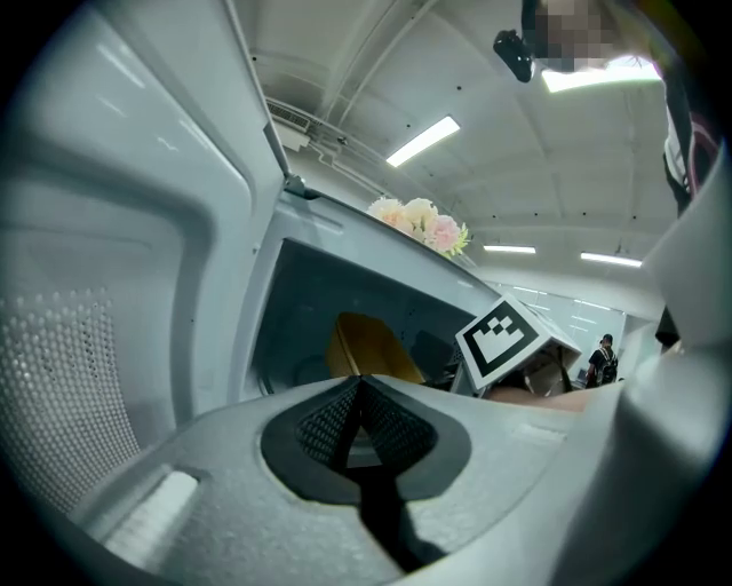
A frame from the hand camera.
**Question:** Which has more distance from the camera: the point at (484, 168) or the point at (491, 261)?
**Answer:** point at (491, 261)

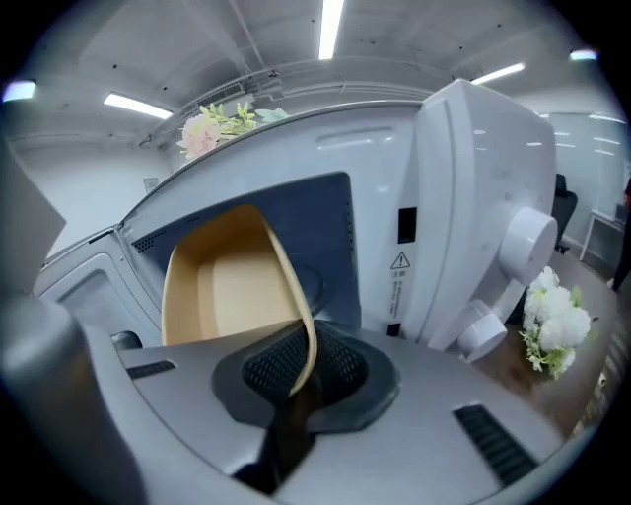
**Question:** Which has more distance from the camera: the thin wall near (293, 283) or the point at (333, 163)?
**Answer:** thin wall near (293, 283)

